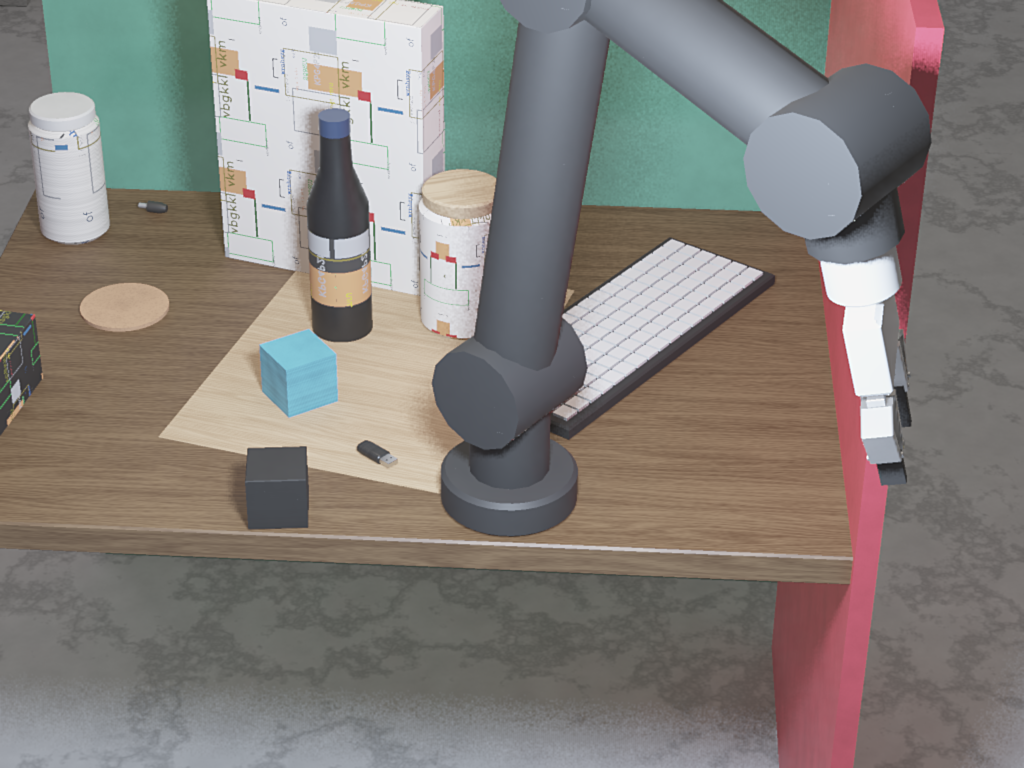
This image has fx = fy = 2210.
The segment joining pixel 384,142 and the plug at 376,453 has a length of 1 ft.
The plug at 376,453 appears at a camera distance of 7 ft.
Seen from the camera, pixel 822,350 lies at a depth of 7 ft.
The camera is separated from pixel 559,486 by 6 ft.
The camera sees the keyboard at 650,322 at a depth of 7 ft.
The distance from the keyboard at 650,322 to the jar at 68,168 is 2 ft.
